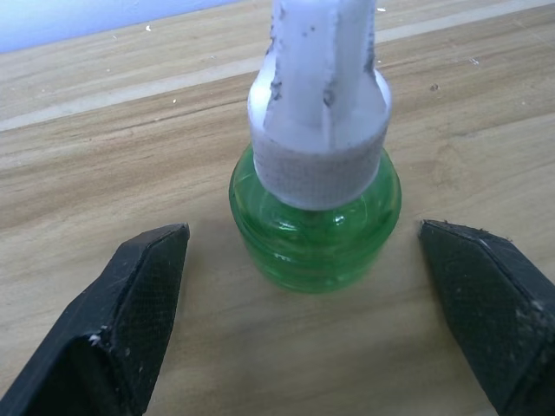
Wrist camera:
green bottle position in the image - 314,216
